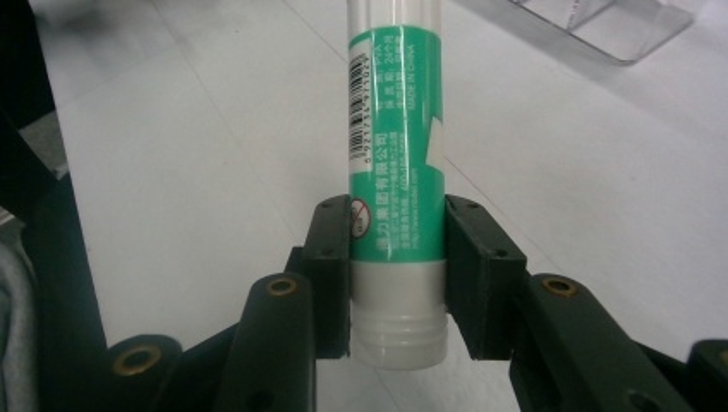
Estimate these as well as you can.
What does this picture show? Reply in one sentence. A black two-fingered gripper is holding a green and white glue stick tube above a white surface.
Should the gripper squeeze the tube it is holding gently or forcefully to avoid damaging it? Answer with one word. Gently
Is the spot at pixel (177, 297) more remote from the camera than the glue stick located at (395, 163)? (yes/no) yes
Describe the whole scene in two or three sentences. Two black gripper jaws hold an upright white tube with a green label, printed with Chinese text and a barcode, over a white tabletop. Part of a clear plastic tray or container is visible at the top right. The left edge shows dark shapes and some grey material beyond the table.
